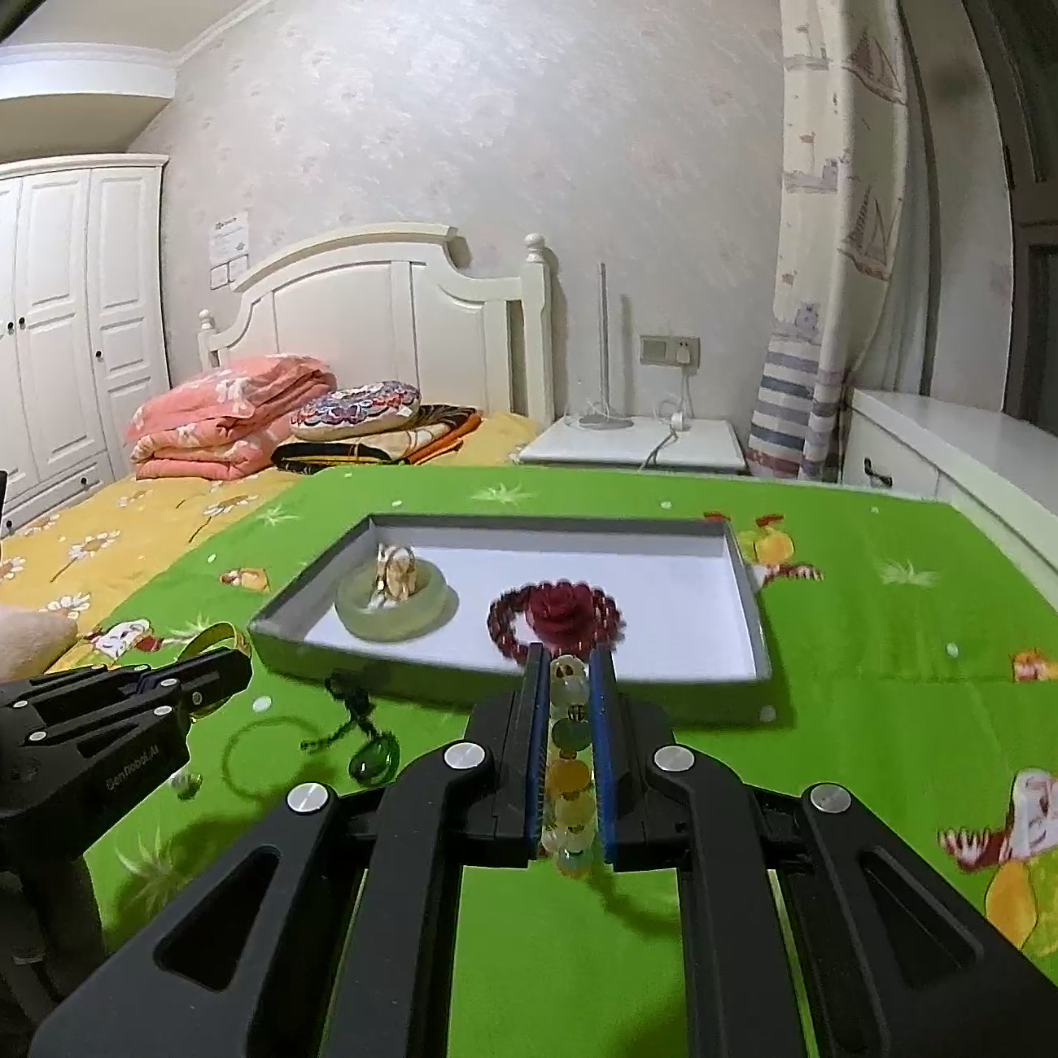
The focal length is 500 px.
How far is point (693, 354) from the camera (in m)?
1.36
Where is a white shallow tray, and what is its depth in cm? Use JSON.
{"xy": [679, 585], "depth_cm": 33.9}
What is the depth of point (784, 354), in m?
1.03
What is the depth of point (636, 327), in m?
1.36
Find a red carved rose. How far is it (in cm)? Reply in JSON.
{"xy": [557, 611], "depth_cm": 28.5}
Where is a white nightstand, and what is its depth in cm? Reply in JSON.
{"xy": [707, 449], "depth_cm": 115.3}
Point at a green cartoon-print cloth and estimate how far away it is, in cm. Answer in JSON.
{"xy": [897, 699], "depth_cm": 22.4}
